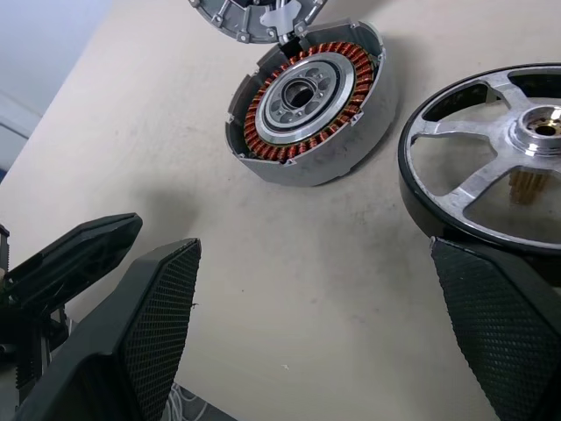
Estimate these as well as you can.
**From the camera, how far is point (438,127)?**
about 125 mm

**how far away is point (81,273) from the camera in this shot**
about 176 mm

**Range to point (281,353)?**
about 147 mm

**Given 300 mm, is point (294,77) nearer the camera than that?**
yes

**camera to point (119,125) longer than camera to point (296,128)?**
yes

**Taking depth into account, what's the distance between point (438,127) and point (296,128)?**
about 68 mm

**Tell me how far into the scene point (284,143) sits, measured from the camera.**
about 171 mm

